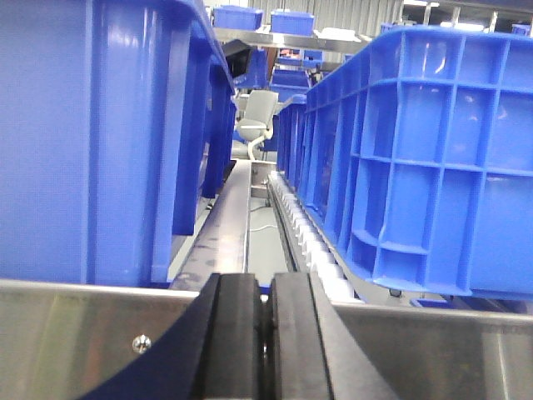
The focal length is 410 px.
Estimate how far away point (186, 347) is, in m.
0.078
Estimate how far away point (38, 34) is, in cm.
19.6
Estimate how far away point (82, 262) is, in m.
0.211
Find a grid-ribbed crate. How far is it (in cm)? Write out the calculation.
Location: (433, 167)
Endpoints: (405, 27), (405, 290)
Span in the image = 290 − 27 = 263 px
Real span ≈ 15.5 cm
Depth = focal length × real span / span in the image = 410 × 15.5 / 263 = 24.2 cm
